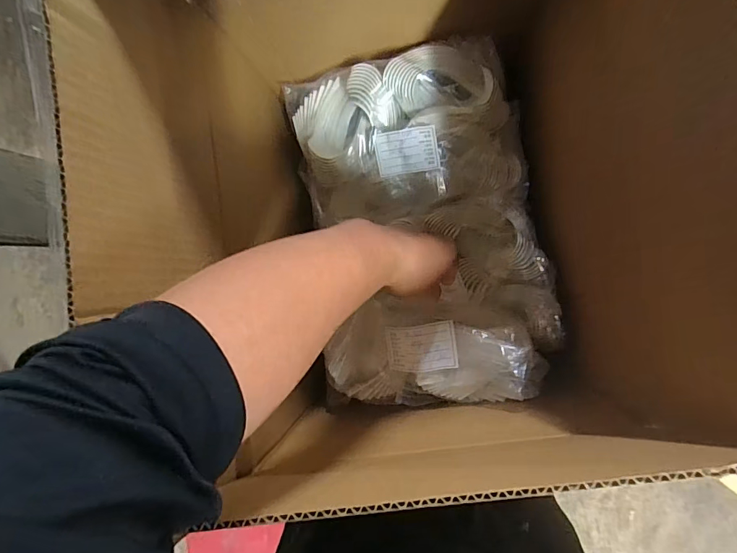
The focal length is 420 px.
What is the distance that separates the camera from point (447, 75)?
50.8 cm

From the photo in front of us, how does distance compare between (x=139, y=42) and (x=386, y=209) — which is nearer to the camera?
(x=139, y=42)

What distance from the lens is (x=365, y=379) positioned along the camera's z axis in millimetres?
493

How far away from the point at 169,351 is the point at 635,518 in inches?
53.35

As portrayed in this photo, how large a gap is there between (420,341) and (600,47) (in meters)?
0.33

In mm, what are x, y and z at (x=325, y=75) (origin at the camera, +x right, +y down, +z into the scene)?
(-54, -257, 543)

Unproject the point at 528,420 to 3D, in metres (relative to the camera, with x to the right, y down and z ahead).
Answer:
(0.157, 0.140, 0.404)

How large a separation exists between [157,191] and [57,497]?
0.21m

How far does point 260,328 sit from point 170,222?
0.15 metres

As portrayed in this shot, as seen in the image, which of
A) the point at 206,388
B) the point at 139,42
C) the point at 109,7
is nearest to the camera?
the point at 206,388

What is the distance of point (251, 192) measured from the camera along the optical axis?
487mm

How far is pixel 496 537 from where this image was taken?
0.38m

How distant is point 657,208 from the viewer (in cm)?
36.0

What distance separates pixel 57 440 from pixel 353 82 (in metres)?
0.48

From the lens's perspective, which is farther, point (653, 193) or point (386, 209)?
point (386, 209)

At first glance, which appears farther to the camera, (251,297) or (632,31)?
(632,31)

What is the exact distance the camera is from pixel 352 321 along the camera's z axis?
494 millimetres

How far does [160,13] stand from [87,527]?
1.137 ft

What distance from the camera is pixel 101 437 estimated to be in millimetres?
128

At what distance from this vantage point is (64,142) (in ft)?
0.72

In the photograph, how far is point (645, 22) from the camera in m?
0.33

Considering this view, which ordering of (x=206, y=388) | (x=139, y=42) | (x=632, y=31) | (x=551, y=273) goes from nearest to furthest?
(x=206, y=388)
(x=139, y=42)
(x=632, y=31)
(x=551, y=273)

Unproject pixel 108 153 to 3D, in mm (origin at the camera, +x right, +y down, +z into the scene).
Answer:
(-145, -69, 246)
